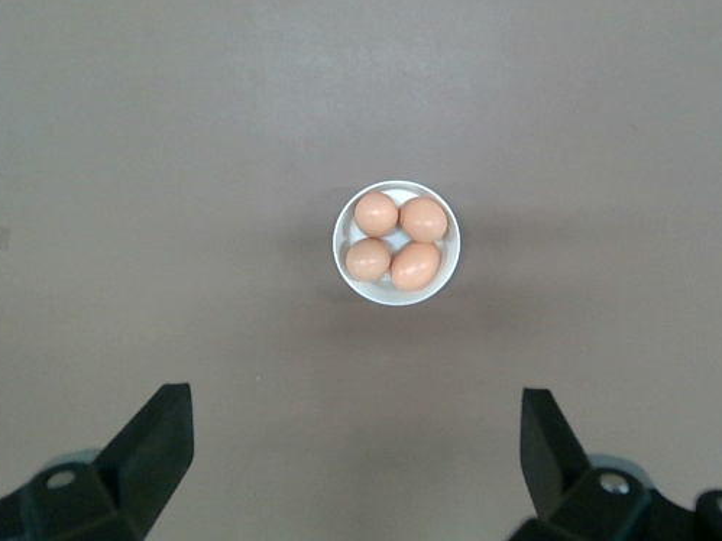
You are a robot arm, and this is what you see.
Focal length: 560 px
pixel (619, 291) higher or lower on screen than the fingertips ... higher
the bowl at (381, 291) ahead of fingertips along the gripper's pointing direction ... 37 cm
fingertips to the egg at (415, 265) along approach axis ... 36 cm
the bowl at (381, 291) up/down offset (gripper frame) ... 8 cm down
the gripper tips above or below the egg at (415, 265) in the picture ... below
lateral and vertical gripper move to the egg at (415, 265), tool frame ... 3 cm right, 5 cm down
